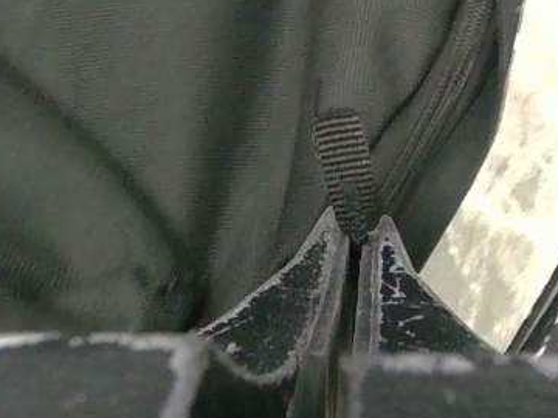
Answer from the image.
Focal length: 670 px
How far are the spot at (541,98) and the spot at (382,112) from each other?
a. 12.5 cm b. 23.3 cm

a

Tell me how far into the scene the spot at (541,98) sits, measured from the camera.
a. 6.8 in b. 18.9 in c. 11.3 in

c

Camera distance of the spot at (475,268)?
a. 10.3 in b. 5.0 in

a

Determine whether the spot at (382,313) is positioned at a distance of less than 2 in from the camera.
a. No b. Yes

a

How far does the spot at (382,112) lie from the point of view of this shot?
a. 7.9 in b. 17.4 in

a

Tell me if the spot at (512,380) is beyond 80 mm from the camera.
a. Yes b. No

b

